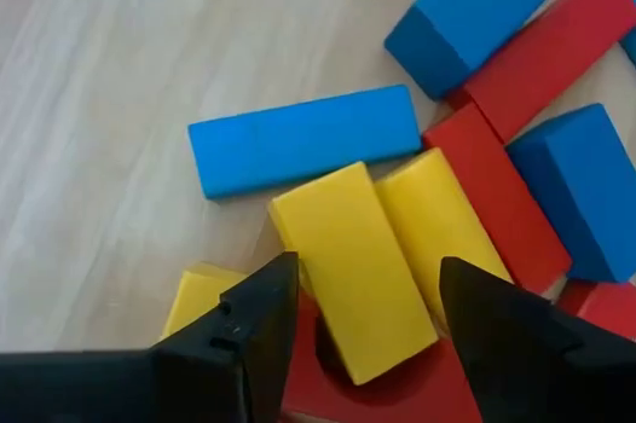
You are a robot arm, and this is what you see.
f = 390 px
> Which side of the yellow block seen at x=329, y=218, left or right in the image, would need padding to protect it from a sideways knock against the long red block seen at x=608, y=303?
Right.
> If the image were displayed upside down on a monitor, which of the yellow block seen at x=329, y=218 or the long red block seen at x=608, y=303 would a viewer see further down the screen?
The yellow block.
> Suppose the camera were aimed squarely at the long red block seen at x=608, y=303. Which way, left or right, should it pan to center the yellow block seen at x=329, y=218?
Left.
